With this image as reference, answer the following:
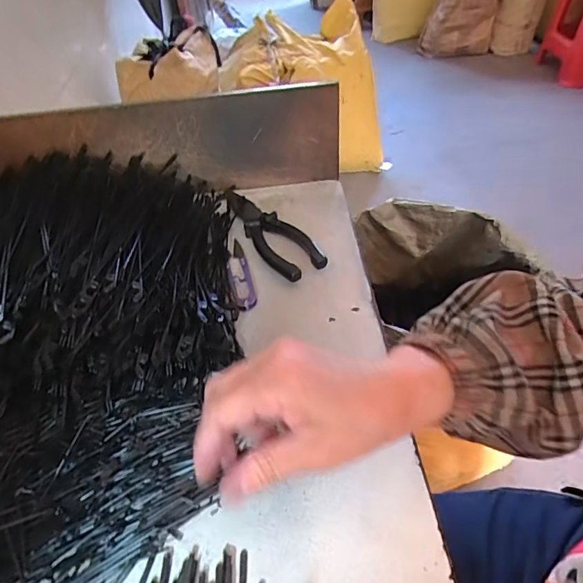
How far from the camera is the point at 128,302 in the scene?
35.7cm

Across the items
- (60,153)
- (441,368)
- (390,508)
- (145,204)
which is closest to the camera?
(441,368)

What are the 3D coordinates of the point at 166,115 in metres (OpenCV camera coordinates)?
(-0.135, -0.191, 0.495)

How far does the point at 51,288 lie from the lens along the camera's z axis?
358 millimetres

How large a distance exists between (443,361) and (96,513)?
0.236 metres

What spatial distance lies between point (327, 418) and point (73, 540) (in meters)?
0.181

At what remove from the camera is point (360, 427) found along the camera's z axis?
0.243 m

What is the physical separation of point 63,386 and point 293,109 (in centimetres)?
35.9

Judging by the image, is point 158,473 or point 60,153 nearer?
point 158,473

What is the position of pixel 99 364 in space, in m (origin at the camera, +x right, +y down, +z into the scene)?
(-0.143, 0.054, 0.341)

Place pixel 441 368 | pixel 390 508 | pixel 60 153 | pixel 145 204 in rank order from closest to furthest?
pixel 441 368
pixel 390 508
pixel 145 204
pixel 60 153

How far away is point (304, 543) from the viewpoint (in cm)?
27.7

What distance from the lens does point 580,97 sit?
2.219m

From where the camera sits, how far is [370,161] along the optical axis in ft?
6.532

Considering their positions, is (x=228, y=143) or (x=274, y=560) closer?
(x=274, y=560)

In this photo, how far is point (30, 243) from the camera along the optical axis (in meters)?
0.400

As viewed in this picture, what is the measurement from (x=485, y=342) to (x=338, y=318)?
0.158 meters

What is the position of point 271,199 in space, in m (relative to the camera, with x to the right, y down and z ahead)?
(-0.023, -0.107, 0.529)

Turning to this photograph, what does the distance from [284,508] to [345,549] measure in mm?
43

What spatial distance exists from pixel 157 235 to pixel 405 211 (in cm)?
48.8

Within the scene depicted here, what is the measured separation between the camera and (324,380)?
0.244 m

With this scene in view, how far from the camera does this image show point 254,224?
1.582 feet

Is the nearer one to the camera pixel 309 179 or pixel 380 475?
pixel 380 475
